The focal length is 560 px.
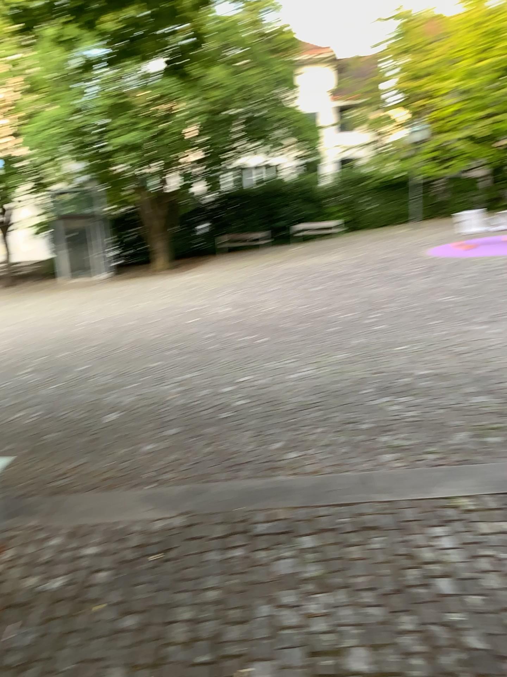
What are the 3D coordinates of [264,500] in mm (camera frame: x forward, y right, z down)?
(3010, 51, 872)

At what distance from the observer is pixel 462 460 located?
3387 millimetres

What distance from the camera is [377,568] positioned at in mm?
2359

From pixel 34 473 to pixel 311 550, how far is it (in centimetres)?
239

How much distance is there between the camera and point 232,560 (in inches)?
98.8

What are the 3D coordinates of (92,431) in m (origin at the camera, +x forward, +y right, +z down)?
(4.85, -1.40, 0.81)

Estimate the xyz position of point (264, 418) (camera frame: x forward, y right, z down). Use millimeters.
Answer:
(4660, 79, 673)

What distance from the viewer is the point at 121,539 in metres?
2.77

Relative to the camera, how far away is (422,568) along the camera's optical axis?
2.33 m

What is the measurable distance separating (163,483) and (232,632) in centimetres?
160

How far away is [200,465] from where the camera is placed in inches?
153

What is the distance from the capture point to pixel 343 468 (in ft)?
11.6

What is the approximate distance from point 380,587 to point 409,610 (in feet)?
0.54

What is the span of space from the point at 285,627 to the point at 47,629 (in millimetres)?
927

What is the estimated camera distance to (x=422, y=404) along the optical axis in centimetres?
442

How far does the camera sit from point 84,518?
3.04 m

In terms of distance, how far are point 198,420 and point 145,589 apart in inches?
96.5
